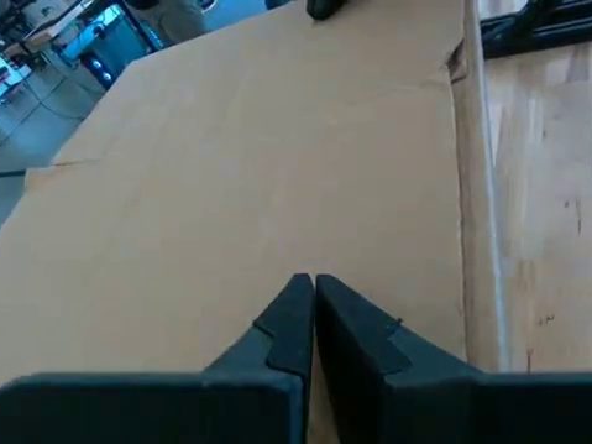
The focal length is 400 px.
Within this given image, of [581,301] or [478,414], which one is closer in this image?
[478,414]

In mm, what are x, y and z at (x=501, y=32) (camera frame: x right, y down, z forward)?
(259, -239, 515)

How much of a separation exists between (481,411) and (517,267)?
364 millimetres

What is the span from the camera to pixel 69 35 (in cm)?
324.1

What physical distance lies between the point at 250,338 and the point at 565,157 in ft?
1.430

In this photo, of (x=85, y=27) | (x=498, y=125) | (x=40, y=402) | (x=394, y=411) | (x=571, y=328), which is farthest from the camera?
(x=85, y=27)

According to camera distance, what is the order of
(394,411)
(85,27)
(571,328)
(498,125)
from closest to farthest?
(394,411)
(571,328)
(498,125)
(85,27)

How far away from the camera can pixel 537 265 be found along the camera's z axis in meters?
0.349

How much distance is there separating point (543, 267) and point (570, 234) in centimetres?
4.0

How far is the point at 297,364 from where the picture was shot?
0.060 meters

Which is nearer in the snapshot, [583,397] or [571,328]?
[583,397]

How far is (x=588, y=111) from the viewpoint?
420 millimetres

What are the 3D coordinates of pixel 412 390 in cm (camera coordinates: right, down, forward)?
(1.5, 2.1, 5.0)

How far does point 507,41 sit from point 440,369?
0.574 meters

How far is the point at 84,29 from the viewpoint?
10.619 ft

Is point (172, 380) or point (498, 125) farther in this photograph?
point (498, 125)

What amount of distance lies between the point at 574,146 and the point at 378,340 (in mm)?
434

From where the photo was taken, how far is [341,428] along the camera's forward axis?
0.082 meters

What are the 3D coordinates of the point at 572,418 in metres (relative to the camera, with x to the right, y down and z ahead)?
(0.025, 0.018, 0.036)

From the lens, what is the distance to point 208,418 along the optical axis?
0.035m

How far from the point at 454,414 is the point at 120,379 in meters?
0.032

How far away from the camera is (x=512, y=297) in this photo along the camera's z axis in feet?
1.120

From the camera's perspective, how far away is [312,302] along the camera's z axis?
0.283 feet
